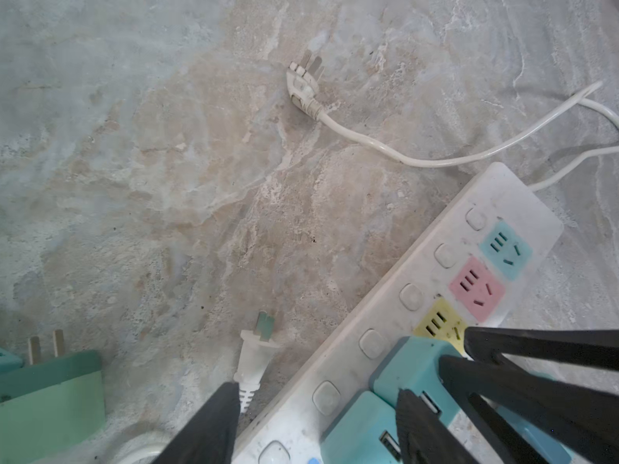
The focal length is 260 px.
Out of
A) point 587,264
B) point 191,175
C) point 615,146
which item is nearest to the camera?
point 191,175

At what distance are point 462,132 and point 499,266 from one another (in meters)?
0.14

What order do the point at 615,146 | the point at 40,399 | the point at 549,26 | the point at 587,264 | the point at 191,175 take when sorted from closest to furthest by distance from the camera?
the point at 40,399
the point at 191,175
the point at 587,264
the point at 615,146
the point at 549,26

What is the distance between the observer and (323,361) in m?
0.16

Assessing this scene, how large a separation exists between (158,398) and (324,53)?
12.08 inches

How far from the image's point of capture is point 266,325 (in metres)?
0.17

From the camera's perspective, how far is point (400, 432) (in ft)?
0.28

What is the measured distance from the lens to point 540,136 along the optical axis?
273mm

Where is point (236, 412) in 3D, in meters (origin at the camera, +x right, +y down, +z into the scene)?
(-0.024, 0.057, 0.086)

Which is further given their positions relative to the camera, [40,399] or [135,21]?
[135,21]

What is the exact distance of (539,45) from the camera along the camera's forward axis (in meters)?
0.32

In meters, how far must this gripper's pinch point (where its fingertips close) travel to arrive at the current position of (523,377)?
0.07

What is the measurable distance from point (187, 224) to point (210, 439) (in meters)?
0.16

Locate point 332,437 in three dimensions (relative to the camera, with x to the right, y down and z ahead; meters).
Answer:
(0.012, 0.102, 0.133)

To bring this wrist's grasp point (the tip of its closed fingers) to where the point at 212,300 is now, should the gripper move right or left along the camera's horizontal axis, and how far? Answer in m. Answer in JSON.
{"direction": "left", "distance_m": 0.073}

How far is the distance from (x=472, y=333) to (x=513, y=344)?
19 millimetres

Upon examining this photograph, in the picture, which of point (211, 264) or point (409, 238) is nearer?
point (211, 264)

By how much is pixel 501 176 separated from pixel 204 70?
0.898 ft

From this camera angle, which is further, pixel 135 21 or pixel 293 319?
pixel 135 21

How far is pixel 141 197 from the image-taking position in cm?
20.3

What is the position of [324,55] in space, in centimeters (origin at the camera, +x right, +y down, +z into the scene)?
(1.5, -16.4, 26.6)

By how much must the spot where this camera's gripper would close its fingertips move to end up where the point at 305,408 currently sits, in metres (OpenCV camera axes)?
(-0.006, 0.042, 0.055)

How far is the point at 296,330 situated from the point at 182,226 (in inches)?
4.43

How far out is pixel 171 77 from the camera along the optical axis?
0.775ft

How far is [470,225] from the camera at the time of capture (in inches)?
7.70

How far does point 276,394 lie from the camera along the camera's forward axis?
17.3cm

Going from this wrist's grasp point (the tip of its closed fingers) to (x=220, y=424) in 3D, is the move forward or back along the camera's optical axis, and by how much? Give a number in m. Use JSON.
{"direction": "back", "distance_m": 0.022}
